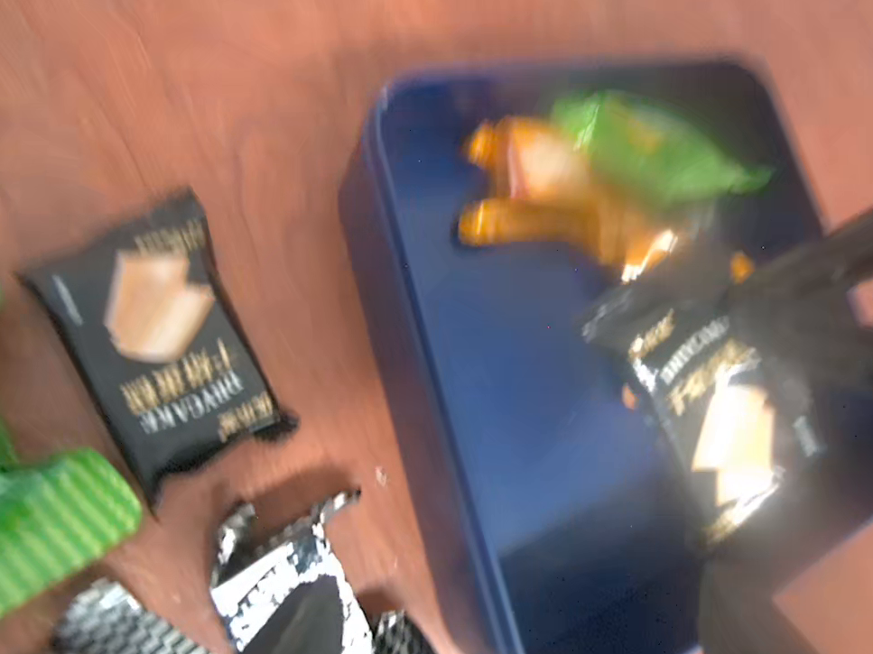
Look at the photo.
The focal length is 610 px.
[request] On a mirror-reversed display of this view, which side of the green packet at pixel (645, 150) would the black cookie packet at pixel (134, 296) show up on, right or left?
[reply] right
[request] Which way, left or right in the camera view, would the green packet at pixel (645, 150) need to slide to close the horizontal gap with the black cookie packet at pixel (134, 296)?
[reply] left
